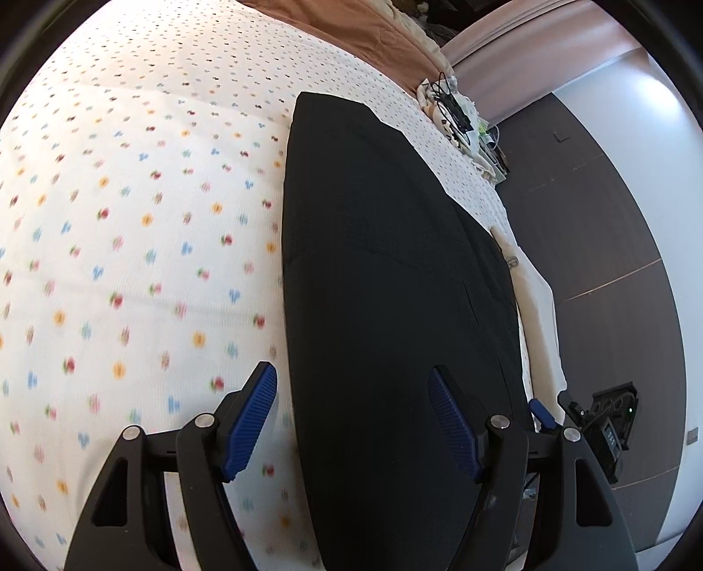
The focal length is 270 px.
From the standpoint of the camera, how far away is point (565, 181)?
42.41 inches

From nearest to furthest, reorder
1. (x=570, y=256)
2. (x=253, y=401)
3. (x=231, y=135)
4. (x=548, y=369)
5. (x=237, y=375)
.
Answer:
(x=253, y=401), (x=237, y=375), (x=231, y=135), (x=548, y=369), (x=570, y=256)

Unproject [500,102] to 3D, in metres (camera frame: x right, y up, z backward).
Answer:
(0.956, 1.227, -1.158)

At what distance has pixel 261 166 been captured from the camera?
0.185m

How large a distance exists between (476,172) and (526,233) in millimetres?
887

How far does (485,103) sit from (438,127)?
3.665 ft

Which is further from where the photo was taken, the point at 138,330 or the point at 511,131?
the point at 511,131

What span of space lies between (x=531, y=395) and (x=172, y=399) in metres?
0.549

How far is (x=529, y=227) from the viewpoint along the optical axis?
1.269 meters

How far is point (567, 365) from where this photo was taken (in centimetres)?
102.9

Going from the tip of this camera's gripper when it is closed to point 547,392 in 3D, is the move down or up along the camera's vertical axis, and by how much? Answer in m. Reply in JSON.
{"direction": "down", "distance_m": 0.160}

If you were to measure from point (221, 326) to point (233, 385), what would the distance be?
3.1 centimetres

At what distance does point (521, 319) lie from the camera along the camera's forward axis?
0.453 metres

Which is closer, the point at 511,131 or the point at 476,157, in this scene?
the point at 476,157

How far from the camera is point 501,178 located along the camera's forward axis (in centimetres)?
135.3

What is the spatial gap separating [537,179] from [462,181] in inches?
45.70

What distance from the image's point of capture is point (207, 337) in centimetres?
12.1

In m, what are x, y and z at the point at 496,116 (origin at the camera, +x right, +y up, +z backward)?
(0.974, 1.189, -1.279)

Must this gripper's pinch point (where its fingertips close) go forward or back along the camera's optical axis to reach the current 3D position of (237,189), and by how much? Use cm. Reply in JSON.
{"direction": "forward", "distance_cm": 3.3}

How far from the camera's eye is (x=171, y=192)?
0.130 m

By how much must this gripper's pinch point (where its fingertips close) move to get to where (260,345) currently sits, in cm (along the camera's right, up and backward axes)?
(-4.8, 0.8, -0.8)

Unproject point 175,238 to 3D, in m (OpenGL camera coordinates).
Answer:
(-0.097, 0.033, -0.126)

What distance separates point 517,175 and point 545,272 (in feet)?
2.105

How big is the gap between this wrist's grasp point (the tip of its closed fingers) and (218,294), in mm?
79

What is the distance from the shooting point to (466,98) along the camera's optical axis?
0.704 m

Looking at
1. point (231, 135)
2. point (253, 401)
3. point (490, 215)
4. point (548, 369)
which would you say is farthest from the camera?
point (490, 215)

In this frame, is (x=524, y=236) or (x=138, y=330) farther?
(x=524, y=236)
